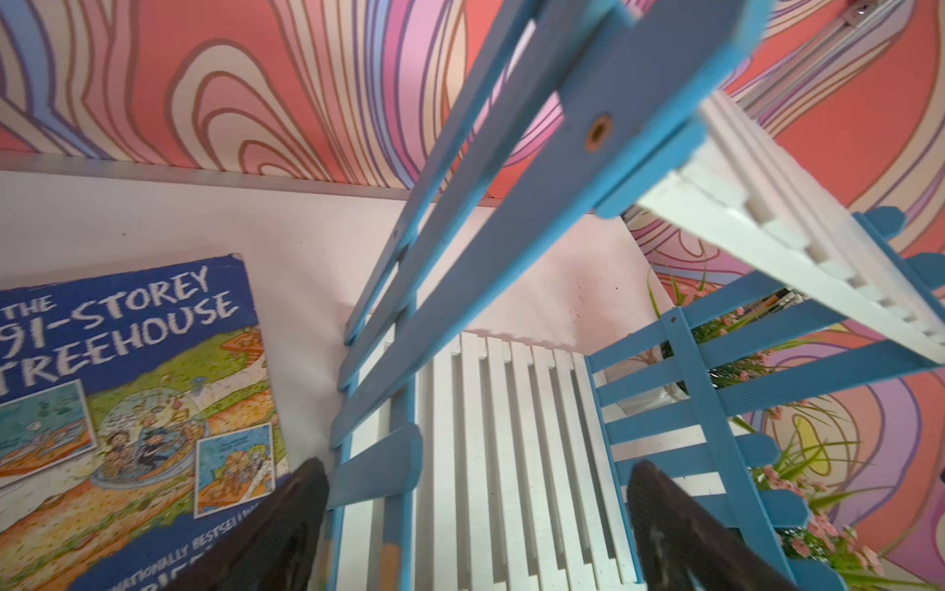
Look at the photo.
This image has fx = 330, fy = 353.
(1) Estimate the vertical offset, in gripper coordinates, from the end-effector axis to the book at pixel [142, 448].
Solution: Down 2.6 in.
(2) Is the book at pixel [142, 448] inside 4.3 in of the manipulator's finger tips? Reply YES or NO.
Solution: NO.
